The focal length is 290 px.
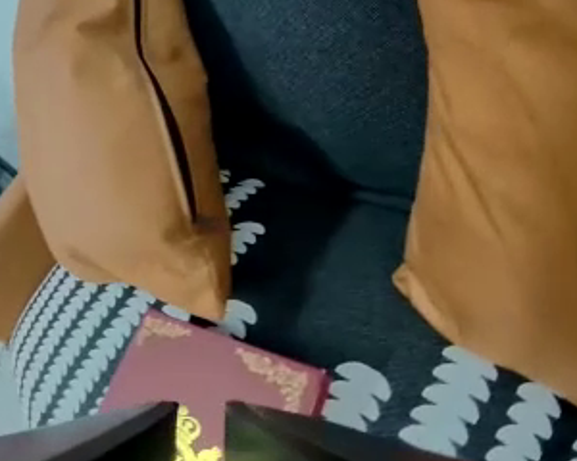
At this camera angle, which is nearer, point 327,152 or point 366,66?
point 366,66

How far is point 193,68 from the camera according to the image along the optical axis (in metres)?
0.229

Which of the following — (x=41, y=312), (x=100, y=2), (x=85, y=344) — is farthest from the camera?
(x=41, y=312)

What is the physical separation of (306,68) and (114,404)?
12.44 inches

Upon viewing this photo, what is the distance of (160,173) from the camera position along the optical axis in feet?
0.637

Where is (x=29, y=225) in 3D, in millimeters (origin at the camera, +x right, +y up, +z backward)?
(-507, 23, -433)

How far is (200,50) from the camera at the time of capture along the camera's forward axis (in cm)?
27.0

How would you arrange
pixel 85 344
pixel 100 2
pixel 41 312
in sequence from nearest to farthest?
pixel 100 2 < pixel 85 344 < pixel 41 312

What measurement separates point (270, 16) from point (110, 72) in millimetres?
143

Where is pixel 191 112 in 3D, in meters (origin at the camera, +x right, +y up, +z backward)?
(-0.074, 0.098, -0.222)

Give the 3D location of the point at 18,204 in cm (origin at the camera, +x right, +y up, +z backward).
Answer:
(-51.6, 6.7, -41.2)

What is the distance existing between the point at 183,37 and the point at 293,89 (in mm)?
109

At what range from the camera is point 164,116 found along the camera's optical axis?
7.75 inches

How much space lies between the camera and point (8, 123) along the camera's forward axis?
1318 mm

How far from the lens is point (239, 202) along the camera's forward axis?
270 millimetres

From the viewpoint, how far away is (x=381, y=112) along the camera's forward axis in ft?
0.804

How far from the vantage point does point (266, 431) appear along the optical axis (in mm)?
81

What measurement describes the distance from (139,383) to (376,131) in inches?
10.88

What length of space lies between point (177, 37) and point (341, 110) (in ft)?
0.507

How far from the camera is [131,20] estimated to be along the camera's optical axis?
0.623 ft

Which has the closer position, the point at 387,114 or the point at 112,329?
the point at 112,329

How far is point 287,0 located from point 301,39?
0.034 meters

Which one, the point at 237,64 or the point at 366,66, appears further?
the point at 237,64
